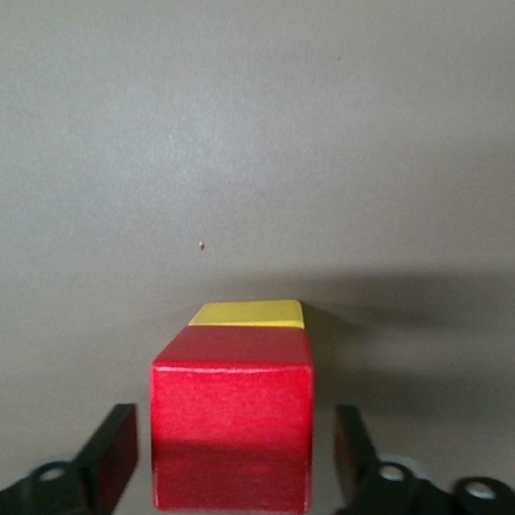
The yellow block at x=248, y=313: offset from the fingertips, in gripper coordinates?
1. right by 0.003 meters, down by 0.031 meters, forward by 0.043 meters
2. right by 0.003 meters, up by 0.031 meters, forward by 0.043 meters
2
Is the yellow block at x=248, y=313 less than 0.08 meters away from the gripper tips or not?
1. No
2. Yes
2
